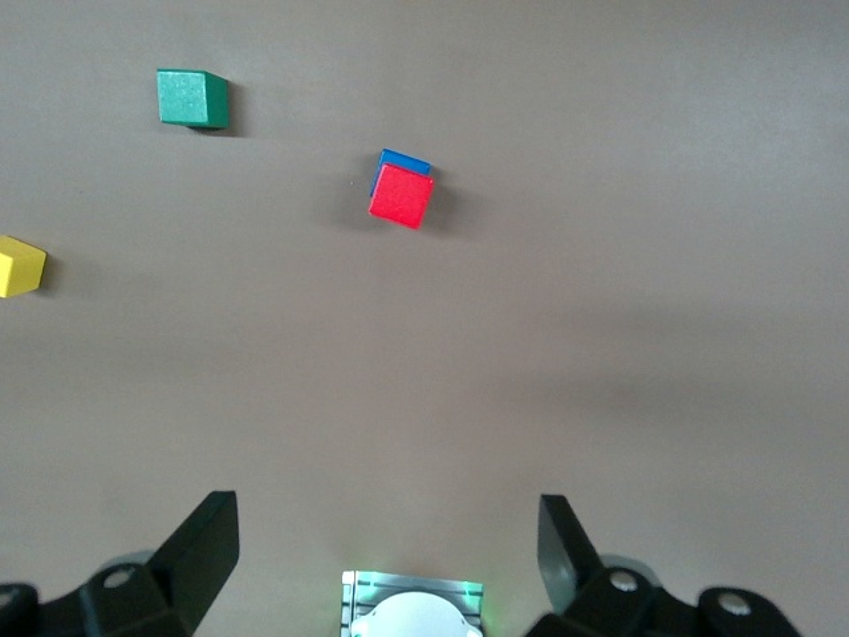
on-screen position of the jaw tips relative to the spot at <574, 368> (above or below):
below
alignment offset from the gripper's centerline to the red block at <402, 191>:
left by 0.01 m, up by 0.14 m
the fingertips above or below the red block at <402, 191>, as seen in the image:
below
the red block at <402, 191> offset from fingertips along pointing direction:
0.33 m
